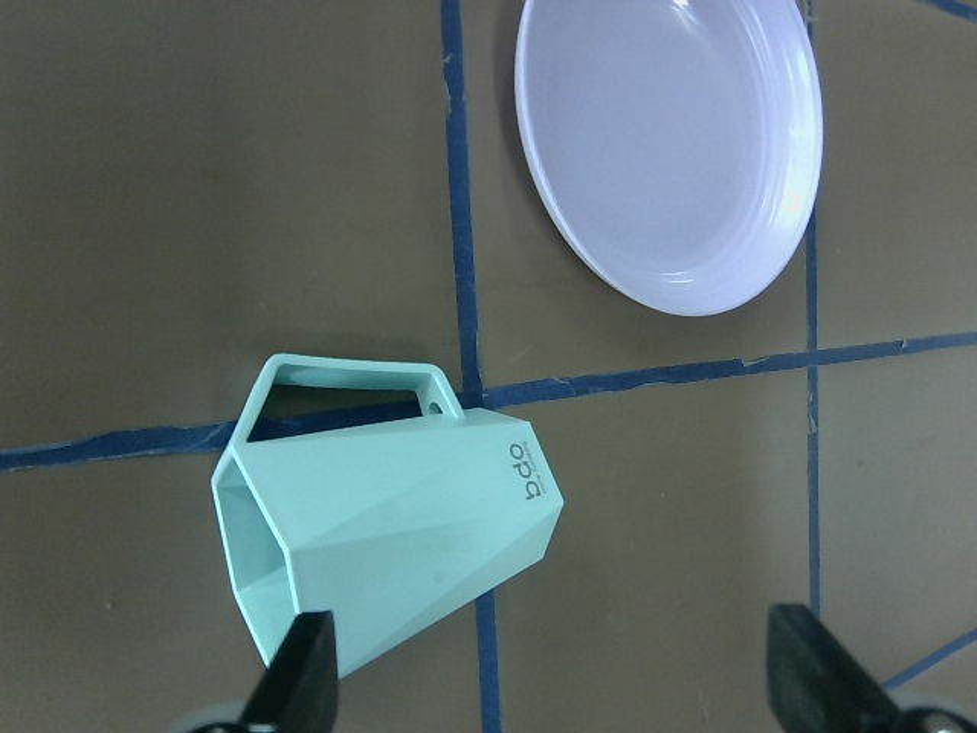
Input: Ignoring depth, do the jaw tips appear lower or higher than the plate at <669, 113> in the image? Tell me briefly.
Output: In the image, the jaw tips appear lower than the plate at <669, 113>.
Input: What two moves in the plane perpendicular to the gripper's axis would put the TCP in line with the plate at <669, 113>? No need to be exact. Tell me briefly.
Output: You'd move 8 centimetres to the right and 16 centimetres up.
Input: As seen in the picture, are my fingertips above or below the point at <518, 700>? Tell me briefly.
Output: The fingertips appear above the point at <518, 700> in the picture.
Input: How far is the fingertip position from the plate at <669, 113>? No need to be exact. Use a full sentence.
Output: The Euclidean distance from the gripper fingertips to the plate at <669, 113> is 29 centimetres.
